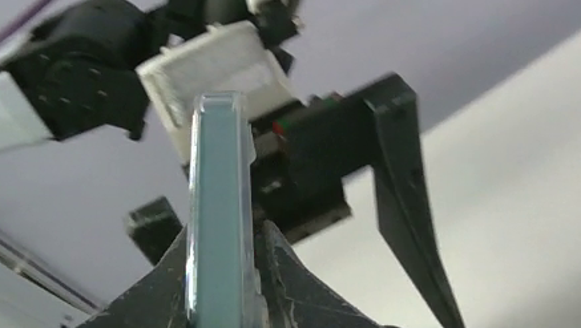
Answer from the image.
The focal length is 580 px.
**Question:** camera distance: the spot at x=580, y=133 less than the phone located at x=220, y=178?
a: Yes
b: No
**Answer:** b

**Question:** How far from the spot at x=447, y=187 is the phone located at x=220, y=178?
a: 53.5 centimetres
b: 251.9 centimetres
c: 116.1 centimetres
d: 24.7 centimetres
**Answer:** a

**Question:** Checking: how far is the spot at x=282, y=170 from my camera right now?
a: 27.5 centimetres
b: 51.0 centimetres
**Answer:** a

